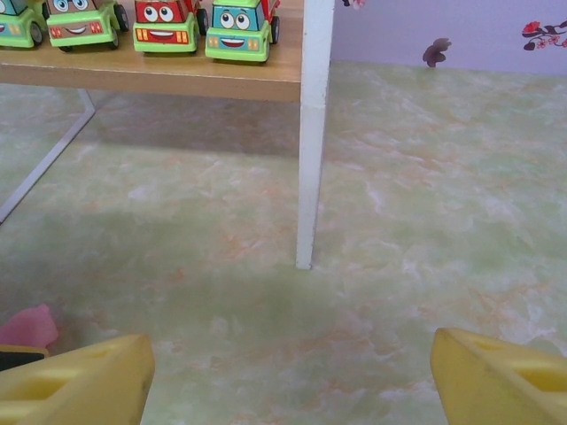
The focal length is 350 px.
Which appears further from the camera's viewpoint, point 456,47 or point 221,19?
point 456,47

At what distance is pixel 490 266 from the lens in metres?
0.283

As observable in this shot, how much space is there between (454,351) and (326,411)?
0.163 metres

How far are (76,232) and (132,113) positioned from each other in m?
0.183

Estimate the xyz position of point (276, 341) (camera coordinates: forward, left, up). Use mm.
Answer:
(243, 6, -90)

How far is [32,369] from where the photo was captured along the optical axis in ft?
0.224

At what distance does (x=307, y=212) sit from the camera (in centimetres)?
22.3

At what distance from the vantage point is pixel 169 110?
42.9cm

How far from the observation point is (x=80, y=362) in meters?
0.071

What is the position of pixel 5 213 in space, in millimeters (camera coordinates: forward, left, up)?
(315, 259, -1)

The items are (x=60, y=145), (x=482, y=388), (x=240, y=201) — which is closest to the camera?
(x=482, y=388)

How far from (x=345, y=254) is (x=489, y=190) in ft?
0.560

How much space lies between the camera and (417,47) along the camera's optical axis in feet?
1.608

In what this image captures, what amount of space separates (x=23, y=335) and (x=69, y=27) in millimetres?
193

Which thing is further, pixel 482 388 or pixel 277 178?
pixel 277 178

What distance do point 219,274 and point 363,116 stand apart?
0.875 feet

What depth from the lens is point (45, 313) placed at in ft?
0.771

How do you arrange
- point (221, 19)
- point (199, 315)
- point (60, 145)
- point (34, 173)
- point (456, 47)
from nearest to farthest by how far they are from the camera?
1. point (221, 19)
2. point (199, 315)
3. point (34, 173)
4. point (60, 145)
5. point (456, 47)

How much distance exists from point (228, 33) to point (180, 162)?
0.745 ft

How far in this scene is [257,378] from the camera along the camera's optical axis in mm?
226

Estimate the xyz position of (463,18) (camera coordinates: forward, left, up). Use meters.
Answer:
(0.456, -0.238, 0.261)

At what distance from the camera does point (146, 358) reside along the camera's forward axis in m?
0.089

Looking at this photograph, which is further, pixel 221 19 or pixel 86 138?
pixel 86 138
